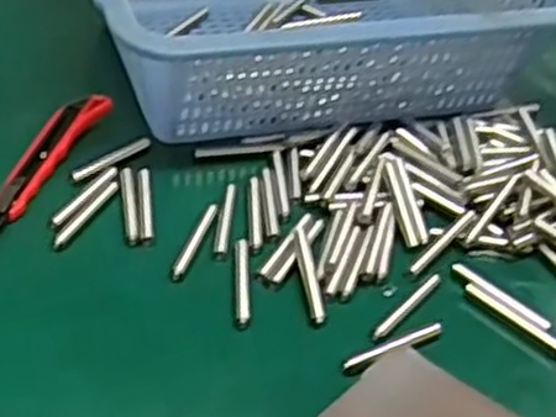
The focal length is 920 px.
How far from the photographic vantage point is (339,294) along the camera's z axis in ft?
1.592

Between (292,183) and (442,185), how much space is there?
0.089 metres

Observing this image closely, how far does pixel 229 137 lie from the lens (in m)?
0.574

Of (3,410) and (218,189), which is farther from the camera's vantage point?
(218,189)

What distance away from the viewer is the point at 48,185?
1.682 ft

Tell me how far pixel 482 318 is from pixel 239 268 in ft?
0.431

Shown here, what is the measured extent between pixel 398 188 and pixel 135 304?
0.575 ft

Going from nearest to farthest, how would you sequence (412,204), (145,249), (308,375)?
1. (308,375)
2. (145,249)
3. (412,204)

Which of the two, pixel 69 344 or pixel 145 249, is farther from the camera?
pixel 145 249

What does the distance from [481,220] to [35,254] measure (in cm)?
25.1

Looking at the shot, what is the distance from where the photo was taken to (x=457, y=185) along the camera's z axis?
0.550m

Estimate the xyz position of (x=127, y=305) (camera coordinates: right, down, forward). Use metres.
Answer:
(-0.076, 0.049, 0.463)

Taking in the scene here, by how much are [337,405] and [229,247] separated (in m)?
0.128

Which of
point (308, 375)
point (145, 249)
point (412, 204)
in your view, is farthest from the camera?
point (412, 204)

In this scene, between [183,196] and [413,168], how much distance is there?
14.2 cm

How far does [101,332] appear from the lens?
44.7 centimetres

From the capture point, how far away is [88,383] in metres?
0.424

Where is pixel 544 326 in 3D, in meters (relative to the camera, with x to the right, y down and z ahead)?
(0.137, 0.061, 0.488)

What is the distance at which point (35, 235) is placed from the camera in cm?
48.6

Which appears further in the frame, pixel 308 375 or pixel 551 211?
pixel 551 211

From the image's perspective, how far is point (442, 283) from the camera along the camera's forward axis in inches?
19.95

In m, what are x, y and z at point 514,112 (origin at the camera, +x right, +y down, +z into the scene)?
(0.156, -0.063, 0.624)

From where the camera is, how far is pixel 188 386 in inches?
16.92
